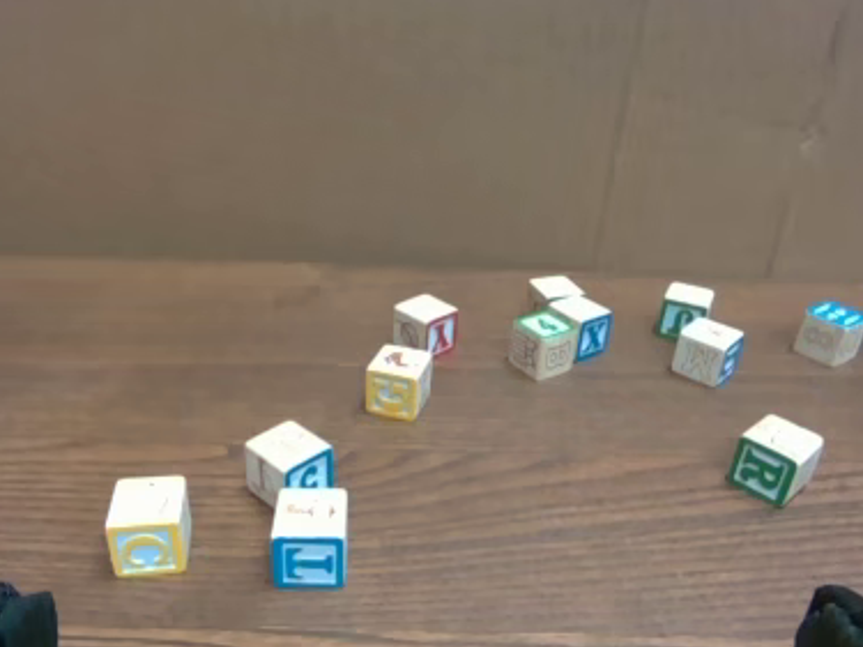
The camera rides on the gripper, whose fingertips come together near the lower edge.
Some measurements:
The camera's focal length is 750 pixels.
(1) Report the distance the pale wooden cube at x=288, y=454 lies ahead of the fingertips along the gripper's heading.
Solution: 0.222 m
(2) Operator check: the pale wooden cube at x=288, y=454 left or right of TCP?
Solution: Left
(3) What's the distance between the gripper's fingertips and the small wooden cube at x=309, y=530?
Solution: 0.216 m
